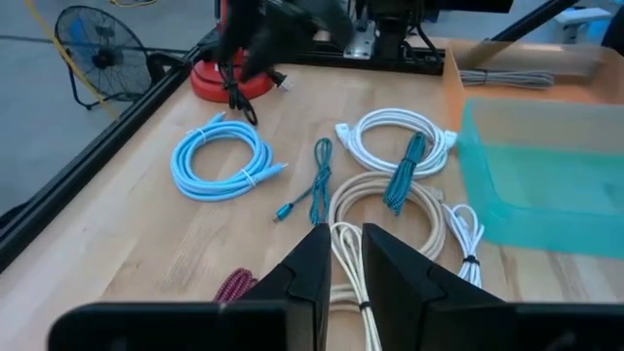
Q: Work out how far left or right the teal bin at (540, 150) is from the claw. Report lengths in mm.
A: right 297 mm
Q: In gripper-forward terms, how far away is the teal bin from the tips (mm)?
A: ~318 mm
